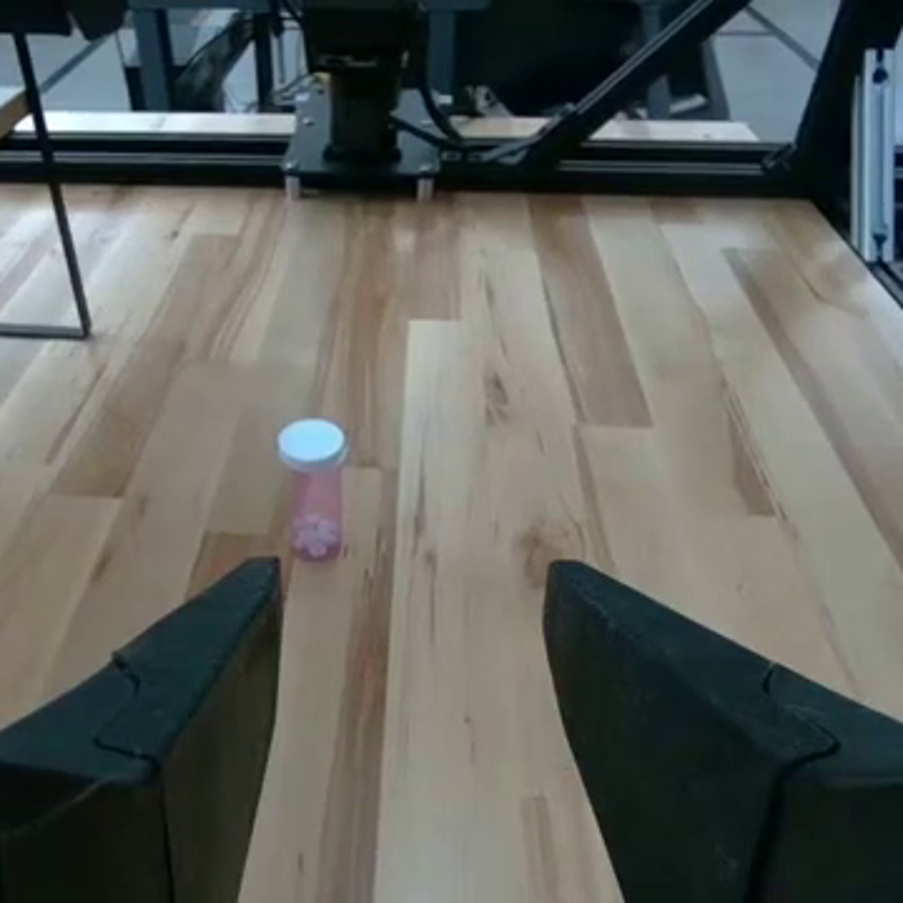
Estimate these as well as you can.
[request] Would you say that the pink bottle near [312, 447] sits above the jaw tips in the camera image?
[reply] Yes
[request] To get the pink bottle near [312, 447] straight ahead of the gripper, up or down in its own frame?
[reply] Down
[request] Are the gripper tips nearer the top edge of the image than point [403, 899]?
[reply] Yes
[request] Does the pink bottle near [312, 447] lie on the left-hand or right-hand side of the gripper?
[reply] Left
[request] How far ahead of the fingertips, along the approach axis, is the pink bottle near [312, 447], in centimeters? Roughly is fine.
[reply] 21 centimeters
